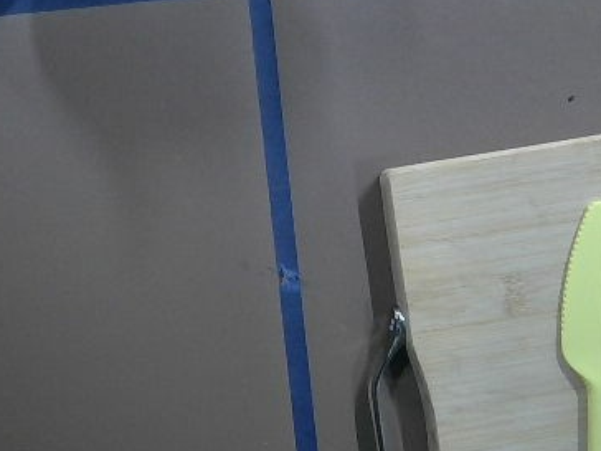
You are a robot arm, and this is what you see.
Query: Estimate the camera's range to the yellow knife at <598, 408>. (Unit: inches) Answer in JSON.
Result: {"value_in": 13.8}
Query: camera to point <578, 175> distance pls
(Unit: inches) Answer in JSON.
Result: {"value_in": 13.6}
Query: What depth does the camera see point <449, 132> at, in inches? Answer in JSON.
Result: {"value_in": 14.0}
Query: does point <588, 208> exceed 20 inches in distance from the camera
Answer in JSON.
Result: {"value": false}
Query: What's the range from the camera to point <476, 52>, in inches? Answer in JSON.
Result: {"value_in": 14.0}
